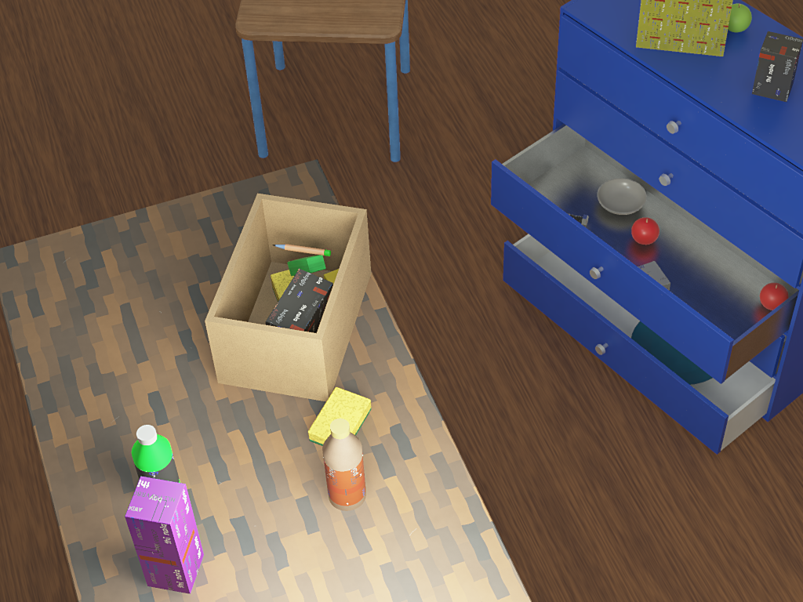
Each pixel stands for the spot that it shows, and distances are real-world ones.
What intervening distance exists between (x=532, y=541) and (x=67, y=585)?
1.059 meters

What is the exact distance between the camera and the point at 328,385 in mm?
2503

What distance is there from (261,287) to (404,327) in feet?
3.719

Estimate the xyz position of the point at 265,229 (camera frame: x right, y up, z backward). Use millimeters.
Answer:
(-246, 130, -2666)

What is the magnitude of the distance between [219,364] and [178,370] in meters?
0.103

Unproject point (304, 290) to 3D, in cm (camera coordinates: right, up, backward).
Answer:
(-16.5, 1.8, -252.1)

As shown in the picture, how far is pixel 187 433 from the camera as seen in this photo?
8.198 feet

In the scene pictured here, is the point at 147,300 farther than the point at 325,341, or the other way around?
the point at 147,300

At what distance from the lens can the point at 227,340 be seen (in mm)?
2463

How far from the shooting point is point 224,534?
2.367m

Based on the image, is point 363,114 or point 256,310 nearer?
point 256,310

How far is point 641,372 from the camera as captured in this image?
11.723 ft

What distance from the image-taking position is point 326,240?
2.658 m

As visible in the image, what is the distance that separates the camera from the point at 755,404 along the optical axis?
11.434 feet

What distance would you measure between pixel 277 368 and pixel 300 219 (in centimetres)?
29.6

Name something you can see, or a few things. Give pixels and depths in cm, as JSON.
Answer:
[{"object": "bottle", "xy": [343, 467], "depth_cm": 229.3}, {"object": "box", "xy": [165, 534], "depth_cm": 217.1}]

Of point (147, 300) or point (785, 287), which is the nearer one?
point (147, 300)

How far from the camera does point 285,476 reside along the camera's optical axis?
243.6 cm
